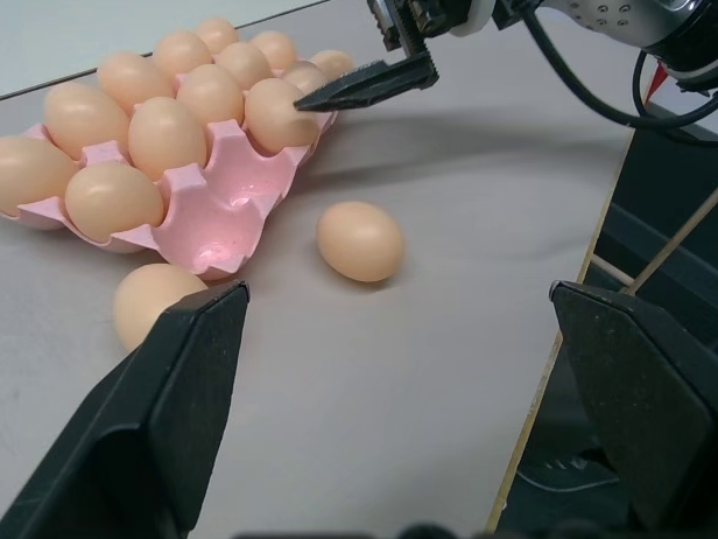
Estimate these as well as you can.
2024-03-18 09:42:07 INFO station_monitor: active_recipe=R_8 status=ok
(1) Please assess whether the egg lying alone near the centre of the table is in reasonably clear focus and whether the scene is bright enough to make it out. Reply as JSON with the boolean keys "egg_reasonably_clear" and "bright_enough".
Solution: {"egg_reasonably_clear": true, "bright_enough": true}
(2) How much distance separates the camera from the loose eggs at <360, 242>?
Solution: 22cm
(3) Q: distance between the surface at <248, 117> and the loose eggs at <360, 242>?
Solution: 10cm
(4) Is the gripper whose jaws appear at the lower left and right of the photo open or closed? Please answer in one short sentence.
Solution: The gripper is open.
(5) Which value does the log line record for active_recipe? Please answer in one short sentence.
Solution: The recorded value for active_recipe is R_8.
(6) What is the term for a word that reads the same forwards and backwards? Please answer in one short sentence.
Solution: Such a word is called a palindrome.
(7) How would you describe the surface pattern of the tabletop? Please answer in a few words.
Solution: Plain and mostly uniform
